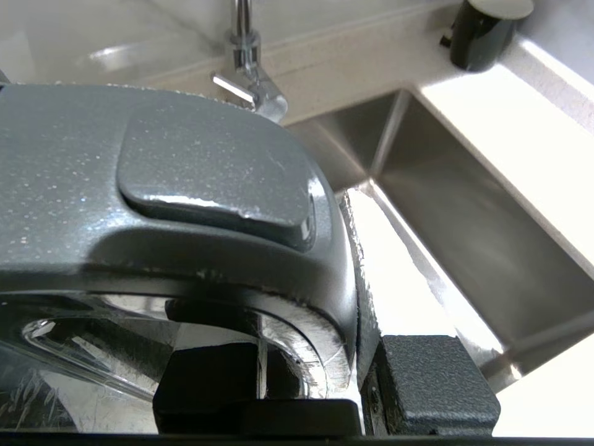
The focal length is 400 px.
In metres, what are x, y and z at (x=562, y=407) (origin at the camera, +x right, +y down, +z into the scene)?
(0.244, 0.171, 0.386)

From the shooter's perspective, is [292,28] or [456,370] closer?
[456,370]

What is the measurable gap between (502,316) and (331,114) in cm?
38.2

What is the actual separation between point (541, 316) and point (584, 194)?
16.3cm

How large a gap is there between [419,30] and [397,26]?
0.046m

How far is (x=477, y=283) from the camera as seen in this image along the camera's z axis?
24.42 inches

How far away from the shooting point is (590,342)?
0.424m

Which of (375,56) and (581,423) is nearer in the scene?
(581,423)

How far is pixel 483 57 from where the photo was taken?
0.616 metres

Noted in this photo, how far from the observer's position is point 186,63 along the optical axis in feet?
1.593

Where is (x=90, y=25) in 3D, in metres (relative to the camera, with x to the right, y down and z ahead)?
(-0.213, -0.203, 0.399)

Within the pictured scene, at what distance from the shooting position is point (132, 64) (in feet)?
1.483

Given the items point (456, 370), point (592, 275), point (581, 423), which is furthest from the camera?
point (592, 275)

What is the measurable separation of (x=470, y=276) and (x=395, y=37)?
0.382m

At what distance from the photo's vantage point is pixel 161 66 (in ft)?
1.548

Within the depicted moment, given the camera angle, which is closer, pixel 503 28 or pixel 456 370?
pixel 456 370

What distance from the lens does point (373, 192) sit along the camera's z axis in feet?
2.421

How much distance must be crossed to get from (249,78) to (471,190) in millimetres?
334

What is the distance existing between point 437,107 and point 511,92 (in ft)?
0.437

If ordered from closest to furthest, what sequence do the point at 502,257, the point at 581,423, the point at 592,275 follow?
1. the point at 581,423
2. the point at 592,275
3. the point at 502,257

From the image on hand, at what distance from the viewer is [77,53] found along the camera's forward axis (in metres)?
0.411

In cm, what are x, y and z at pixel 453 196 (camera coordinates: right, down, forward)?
(22.5, -3.9, 60.2)

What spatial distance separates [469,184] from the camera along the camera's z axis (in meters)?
0.571
